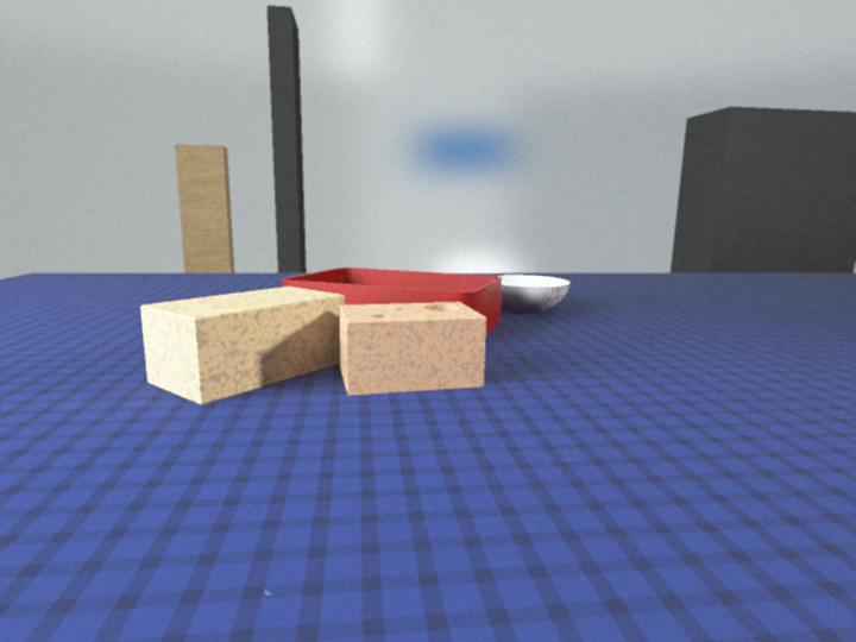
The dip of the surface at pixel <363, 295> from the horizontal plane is 90°.
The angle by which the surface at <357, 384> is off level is 90°.
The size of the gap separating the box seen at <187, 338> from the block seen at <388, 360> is 0.7 cm.
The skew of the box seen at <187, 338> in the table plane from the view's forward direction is 37°.
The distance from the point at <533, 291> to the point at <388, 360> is 23.1 cm.
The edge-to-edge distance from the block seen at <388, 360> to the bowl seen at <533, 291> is 15.6 cm.
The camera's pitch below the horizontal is 12°.
